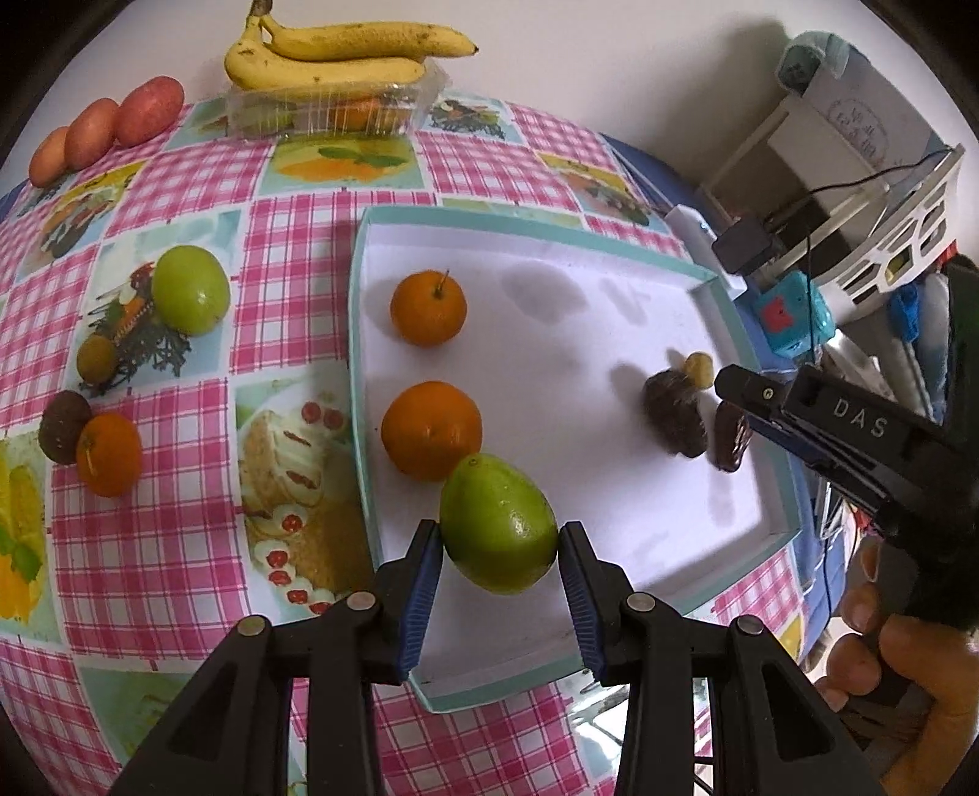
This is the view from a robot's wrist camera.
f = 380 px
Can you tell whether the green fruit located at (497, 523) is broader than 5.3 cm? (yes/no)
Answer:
no
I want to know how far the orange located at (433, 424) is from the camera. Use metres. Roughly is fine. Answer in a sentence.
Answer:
Looking through the camera, the orange located at (433, 424) is about 0.13 m away.
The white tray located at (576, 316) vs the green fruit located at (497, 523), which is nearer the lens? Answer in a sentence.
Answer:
Comparing the white tray located at (576, 316) with the green fruit located at (497, 523), the nearer to the camera is the green fruit.
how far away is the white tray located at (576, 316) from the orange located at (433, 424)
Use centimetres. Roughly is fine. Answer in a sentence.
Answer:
The distance separating the orange located at (433, 424) and the white tray located at (576, 316) is roughly 13 cm.
